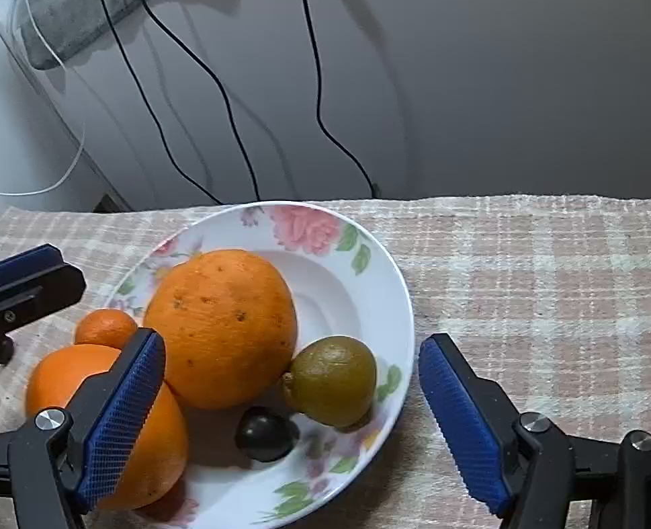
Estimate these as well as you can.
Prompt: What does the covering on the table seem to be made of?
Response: It looks like a coarse woven fabric.

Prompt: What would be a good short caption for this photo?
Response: Robot grippers around a plate of fruit

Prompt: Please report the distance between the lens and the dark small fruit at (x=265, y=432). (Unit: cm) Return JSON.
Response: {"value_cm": 16.4}

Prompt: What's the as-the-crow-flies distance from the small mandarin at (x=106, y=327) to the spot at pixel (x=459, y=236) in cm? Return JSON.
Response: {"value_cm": 19.2}

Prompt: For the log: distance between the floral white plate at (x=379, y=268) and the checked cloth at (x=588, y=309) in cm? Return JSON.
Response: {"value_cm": 10.9}

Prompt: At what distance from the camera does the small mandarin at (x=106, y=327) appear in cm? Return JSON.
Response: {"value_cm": 18.0}

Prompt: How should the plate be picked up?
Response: Keep it level so nothing rolls off

